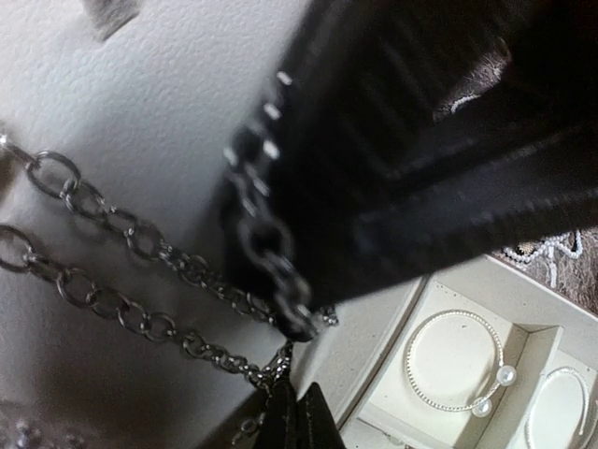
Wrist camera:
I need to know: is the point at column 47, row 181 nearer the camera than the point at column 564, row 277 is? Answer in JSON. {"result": true}
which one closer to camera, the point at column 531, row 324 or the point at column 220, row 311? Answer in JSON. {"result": "point at column 220, row 311"}
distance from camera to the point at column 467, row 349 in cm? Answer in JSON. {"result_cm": 14.5}
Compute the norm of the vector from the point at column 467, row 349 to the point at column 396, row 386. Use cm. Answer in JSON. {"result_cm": 4.4}
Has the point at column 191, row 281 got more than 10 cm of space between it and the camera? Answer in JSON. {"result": false}
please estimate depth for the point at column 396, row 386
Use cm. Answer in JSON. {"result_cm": 14.5}
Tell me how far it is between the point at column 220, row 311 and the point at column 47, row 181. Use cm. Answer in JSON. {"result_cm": 4.5}
